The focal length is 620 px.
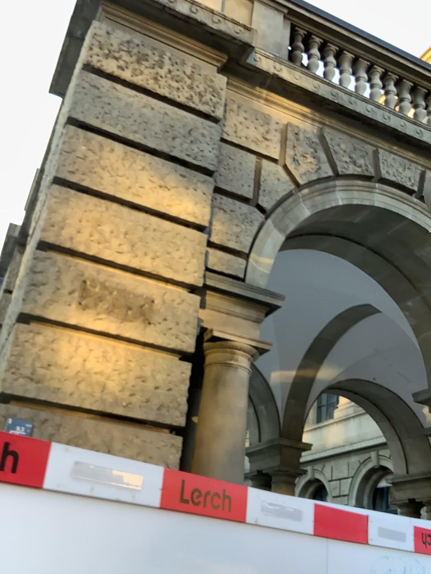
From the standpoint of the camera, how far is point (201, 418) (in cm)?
434

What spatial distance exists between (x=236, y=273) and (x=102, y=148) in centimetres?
137

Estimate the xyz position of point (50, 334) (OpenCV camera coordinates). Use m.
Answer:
(-1.03, 0.30, 3.90)

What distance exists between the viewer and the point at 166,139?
15.8ft

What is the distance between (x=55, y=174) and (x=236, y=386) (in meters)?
1.98

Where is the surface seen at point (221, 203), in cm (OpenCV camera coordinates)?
(5, -66, 497)

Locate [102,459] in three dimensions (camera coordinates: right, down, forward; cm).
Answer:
(-40, 60, 218)

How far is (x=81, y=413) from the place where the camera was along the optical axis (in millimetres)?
3740

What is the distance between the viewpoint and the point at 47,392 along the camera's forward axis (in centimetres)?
371

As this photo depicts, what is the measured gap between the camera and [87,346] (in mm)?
3961

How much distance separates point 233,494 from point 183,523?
0.32 metres

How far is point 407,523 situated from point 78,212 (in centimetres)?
286

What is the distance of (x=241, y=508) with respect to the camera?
2.63 meters

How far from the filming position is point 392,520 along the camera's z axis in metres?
3.39

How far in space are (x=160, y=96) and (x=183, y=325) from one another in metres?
1.89

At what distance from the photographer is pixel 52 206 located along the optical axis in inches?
167

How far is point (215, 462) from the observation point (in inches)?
169

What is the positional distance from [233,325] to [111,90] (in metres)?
1.99
